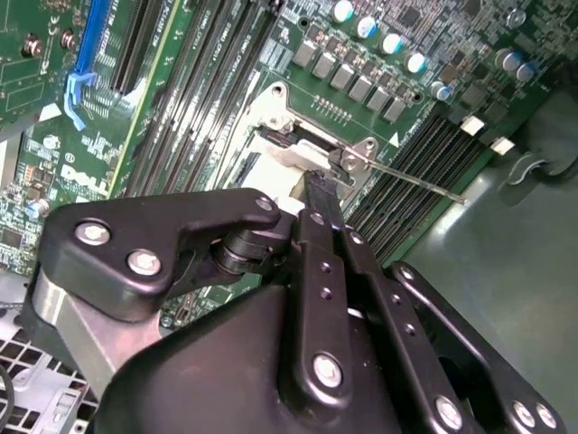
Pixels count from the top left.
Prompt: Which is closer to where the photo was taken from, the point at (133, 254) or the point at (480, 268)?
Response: the point at (133, 254)

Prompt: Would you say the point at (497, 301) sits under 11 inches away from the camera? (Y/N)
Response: Y

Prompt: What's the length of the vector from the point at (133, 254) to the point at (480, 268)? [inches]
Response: approximately 6.5 inches

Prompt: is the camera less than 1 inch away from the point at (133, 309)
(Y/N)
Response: N

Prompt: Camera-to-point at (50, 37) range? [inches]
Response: approximately 5.2 inches

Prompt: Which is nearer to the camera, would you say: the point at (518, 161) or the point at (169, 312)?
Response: the point at (518, 161)

